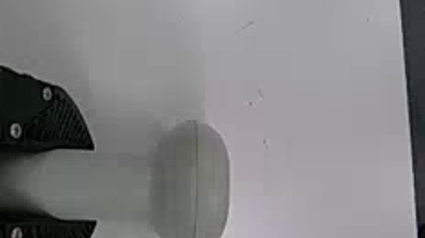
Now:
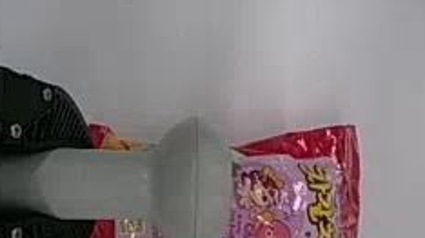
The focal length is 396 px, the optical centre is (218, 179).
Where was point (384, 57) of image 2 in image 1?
out of view
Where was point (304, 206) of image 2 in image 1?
out of view
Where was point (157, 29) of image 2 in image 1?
out of view
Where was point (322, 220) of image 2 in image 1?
out of view
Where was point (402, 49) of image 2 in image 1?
out of view
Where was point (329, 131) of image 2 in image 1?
out of view
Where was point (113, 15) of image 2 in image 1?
out of view
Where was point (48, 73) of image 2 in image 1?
out of view
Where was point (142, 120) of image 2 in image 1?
out of view
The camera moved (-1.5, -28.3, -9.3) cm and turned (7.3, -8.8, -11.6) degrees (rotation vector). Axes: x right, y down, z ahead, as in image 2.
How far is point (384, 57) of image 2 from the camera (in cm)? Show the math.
Match in image 1: out of view, so can't triangulate
Estimated depth ≈ 42.9 cm
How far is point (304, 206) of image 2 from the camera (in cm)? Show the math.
Match in image 1: out of view, so can't triangulate
Estimated depth ≈ 28.0 cm
